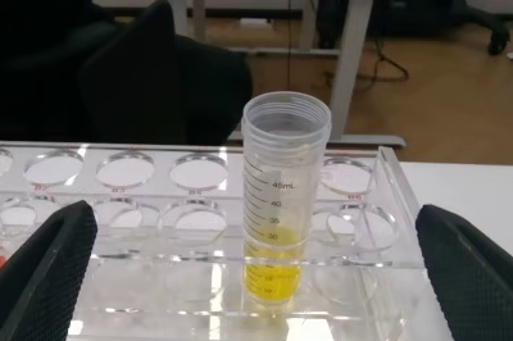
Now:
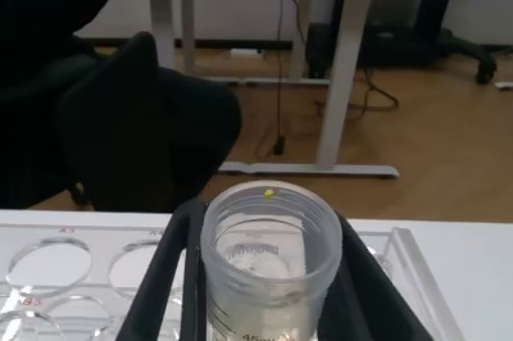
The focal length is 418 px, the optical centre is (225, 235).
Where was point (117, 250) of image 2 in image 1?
[171, 162]
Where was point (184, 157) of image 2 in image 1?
[197, 122]
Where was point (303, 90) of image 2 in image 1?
[313, 60]
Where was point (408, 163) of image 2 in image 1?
[415, 133]
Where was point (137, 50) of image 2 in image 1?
[154, 19]
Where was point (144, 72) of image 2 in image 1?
[162, 40]
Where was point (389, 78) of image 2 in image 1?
[400, 49]
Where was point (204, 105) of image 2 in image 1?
[217, 72]
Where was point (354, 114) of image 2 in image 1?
[363, 85]
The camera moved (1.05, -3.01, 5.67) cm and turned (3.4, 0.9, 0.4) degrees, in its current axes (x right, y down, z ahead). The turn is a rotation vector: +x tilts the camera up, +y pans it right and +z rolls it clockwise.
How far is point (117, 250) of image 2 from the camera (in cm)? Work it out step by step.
In image 1: (171, 162)
Lens distortion: small
With the camera's turn undone = (171, 162) rotated by (-3.4, -0.9, -0.4) degrees = (164, 188)
Disparity in y = 188 - 250 = -62 px
Pixels from centre = 188 - 235 = -47 px
Depth = (focal length · move down - pixels from centre · move ahead) / disparity = (418 · (-3.01) - (-47) · 5.67) / (-62) = (-1258.18 - (-266.49)) / (-62) = -991.69 / (-62) = 16.0 cm
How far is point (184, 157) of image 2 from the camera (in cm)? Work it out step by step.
In image 1: (197, 122)
Lens distortion: small
With the camera's turn undone = (197, 122) rotated by (-3.4, -0.9, -0.4) degrees = (190, 148)
Disparity in y = 148 - 157 = -9 px, too small to triangulate
Depth by eye ≈ 91.9 cm
